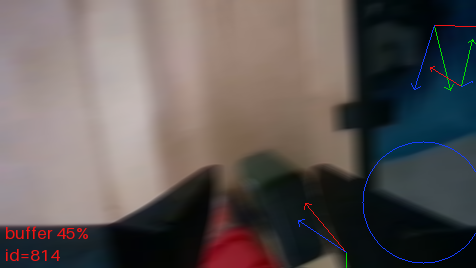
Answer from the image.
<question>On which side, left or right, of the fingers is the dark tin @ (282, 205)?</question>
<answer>right</answer>
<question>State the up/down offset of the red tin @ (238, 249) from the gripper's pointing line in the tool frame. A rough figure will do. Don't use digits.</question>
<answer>down by five centimetres</answer>
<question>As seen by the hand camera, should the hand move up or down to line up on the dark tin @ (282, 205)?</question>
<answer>down</answer>
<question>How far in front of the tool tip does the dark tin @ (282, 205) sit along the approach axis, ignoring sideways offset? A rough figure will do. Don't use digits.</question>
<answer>two centimetres</answer>
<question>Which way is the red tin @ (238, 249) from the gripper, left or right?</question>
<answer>left</answer>
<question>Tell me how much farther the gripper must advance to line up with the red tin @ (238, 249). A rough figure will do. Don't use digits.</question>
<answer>one centimetre</answer>
